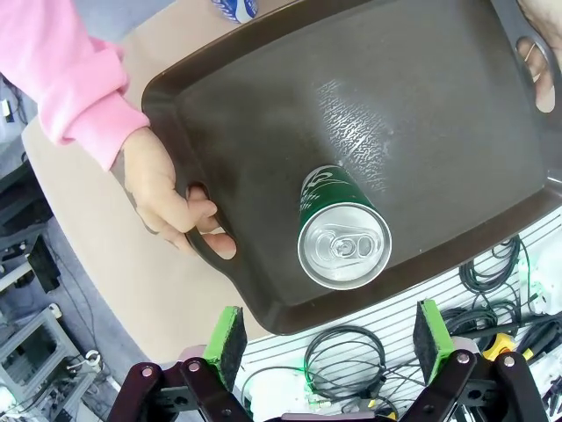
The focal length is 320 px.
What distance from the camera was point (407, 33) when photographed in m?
0.247

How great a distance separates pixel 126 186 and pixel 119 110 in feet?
0.206

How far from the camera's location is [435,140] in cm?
27.4

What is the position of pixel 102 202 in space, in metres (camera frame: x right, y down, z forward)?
(-0.327, -0.021, 0.520)

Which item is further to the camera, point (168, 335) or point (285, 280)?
point (168, 335)

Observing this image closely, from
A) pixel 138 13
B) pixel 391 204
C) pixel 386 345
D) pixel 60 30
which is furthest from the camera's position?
pixel 138 13

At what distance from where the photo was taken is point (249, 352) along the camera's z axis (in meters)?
0.771

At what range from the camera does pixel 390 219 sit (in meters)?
0.303

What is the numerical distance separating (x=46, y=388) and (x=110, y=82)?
2.340 m

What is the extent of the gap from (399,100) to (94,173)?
0.506 m

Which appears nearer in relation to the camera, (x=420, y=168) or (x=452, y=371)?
(x=452, y=371)

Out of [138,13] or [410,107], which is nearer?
[410,107]

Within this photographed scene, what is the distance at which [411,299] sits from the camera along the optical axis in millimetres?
698

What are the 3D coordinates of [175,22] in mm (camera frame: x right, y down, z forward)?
(-165, -300, 415)

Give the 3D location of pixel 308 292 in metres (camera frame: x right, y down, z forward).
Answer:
(0.030, 0.085, 0.339)

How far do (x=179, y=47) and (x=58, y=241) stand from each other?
5.774ft

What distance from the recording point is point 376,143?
0.922 ft

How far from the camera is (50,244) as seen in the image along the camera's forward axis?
64.50 inches

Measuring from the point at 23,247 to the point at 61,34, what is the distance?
2.058 meters

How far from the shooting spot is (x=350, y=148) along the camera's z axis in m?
0.284

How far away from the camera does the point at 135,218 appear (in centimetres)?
52.3

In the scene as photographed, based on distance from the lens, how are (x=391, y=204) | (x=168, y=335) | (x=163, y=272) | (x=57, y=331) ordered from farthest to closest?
(x=57, y=331), (x=168, y=335), (x=163, y=272), (x=391, y=204)

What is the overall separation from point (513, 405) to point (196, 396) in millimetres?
97
